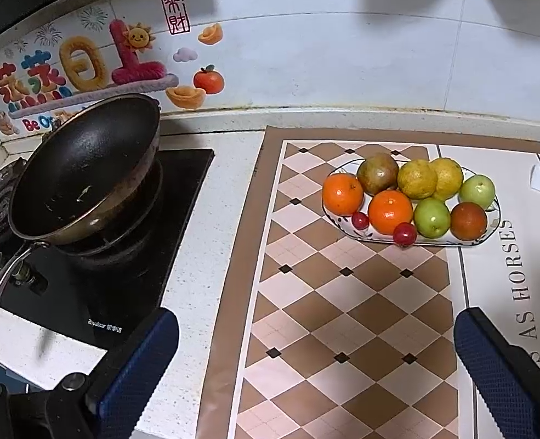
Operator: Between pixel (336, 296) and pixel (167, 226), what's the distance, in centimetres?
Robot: 29.4 centimetres
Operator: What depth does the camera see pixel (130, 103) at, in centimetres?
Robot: 54.3 centimetres
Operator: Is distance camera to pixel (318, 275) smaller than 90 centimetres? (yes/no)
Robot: yes
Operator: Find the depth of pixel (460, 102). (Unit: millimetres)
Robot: 528 millimetres
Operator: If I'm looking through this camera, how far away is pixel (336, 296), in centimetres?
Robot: 42.9 centimetres
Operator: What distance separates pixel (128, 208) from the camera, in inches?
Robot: 18.1 inches
